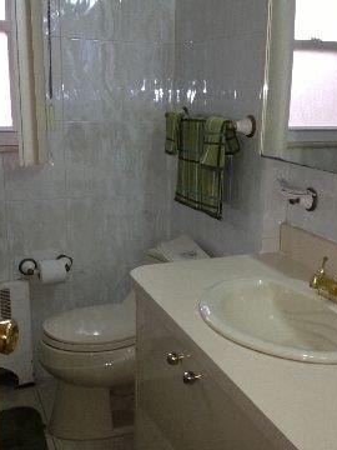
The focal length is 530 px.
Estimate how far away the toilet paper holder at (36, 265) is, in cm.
235.9
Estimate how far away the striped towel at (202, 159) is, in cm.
199.8
